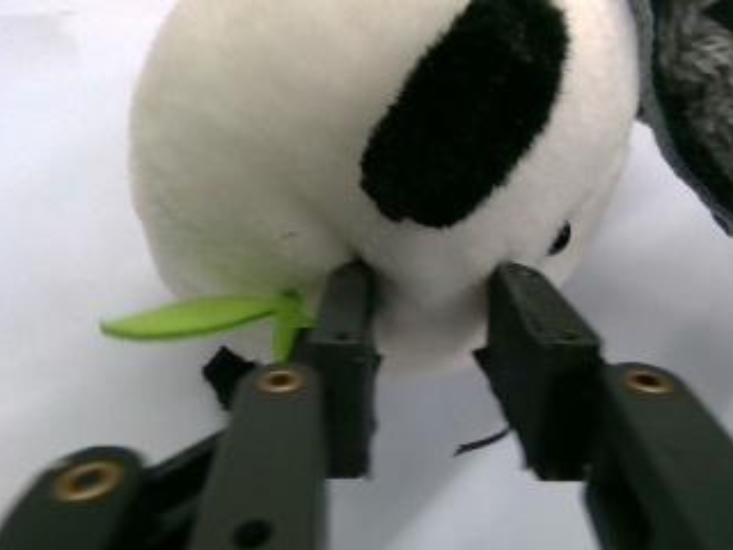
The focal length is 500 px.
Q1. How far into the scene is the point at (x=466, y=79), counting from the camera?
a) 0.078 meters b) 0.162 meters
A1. a)

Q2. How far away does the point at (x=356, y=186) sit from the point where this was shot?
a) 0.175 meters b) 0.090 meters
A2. b)

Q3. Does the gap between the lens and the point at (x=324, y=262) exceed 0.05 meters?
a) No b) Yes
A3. b)

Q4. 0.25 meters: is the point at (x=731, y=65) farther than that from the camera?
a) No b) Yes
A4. a)

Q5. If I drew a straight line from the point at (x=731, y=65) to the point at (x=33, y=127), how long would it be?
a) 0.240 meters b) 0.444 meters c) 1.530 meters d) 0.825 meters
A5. a)

